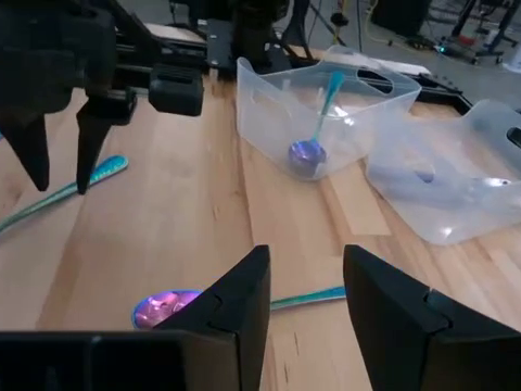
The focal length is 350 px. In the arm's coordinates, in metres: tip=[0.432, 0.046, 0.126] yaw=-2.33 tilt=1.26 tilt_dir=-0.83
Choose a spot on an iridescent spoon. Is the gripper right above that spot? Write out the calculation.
Iridescent spoon: at (307, 152)
Going straight down, the gripper lands: below the image
Gap right in the image: about 0.038 m
Gap up in the image: about 0.229 m
Image right, in the arm's axes = (cos(yaw), sin(yaw)) = (cos(-2.33), sin(-2.33)) = (-0.688, -0.725)
Image up, in the arm's axes = (-sin(yaw), cos(yaw)) = (0.725, -0.688)
Move = gap right * image right + gap up * image up = 0.038 * (-0.688, -0.725) + 0.229 * (0.725, -0.688) = (0.140, -0.185) m
Target = tip + move = (0.432, 0.046) + (0.140, -0.185) = (0.572, -0.139) m
Length of the move = sqrt(0.140^2 + (-0.185)^2) = 0.232 m
Lined up (within 0.02 m)? 0.232 >= 0.02, so no
